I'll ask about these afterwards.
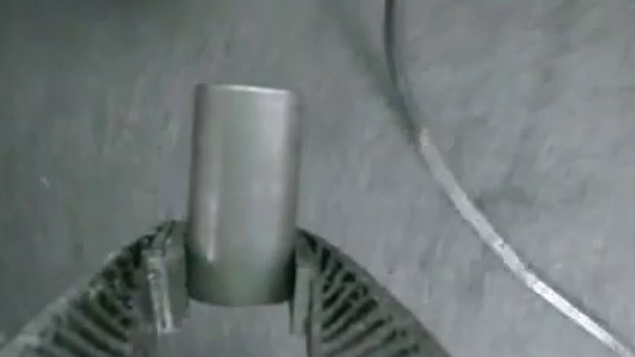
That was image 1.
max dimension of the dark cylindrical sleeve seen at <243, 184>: 38 millimetres
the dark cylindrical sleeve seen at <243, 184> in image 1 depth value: 118 millimetres
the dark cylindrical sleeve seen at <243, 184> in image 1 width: 19 millimetres
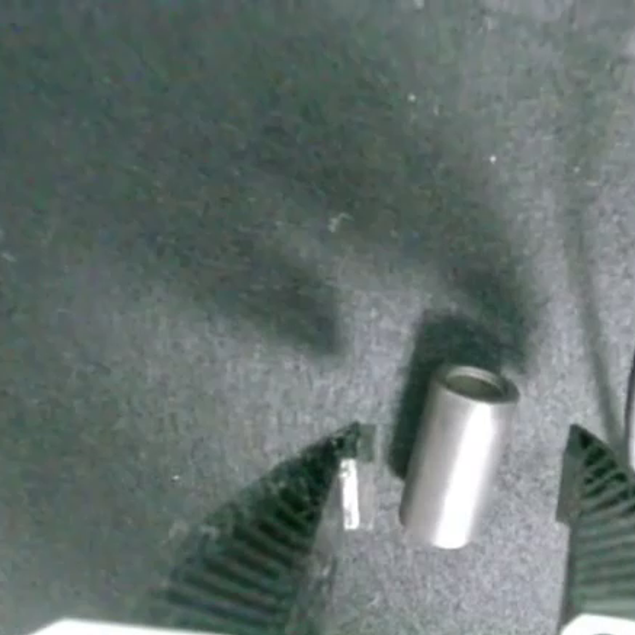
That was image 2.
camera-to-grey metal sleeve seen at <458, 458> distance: 168 millimetres
